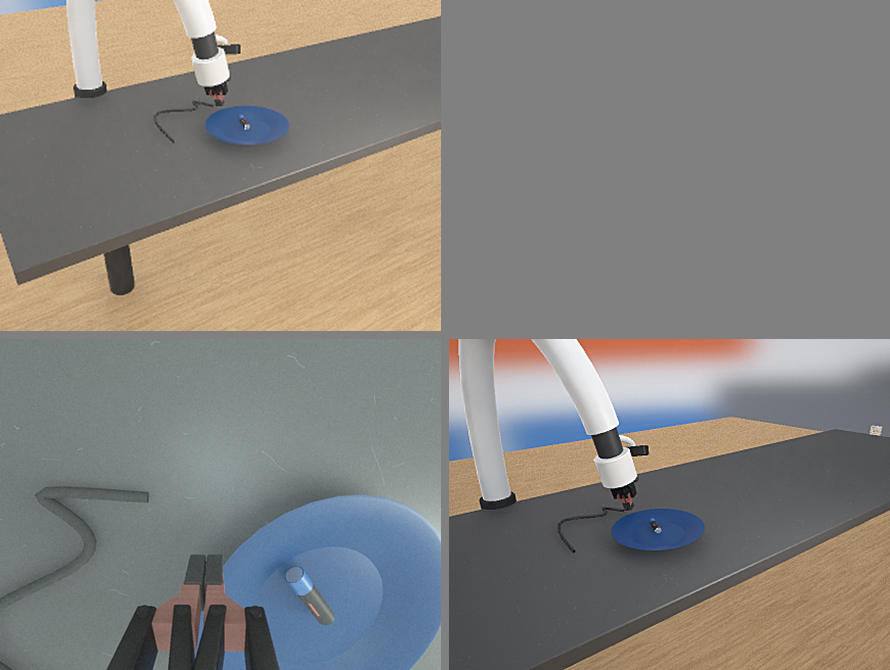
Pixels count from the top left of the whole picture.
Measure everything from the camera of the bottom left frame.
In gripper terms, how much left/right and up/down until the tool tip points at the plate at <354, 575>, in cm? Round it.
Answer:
right 11 cm, then down 4 cm
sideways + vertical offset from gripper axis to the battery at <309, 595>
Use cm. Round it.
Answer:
right 7 cm, then down 4 cm
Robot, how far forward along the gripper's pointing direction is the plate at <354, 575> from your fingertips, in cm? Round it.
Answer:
roughly 4 cm
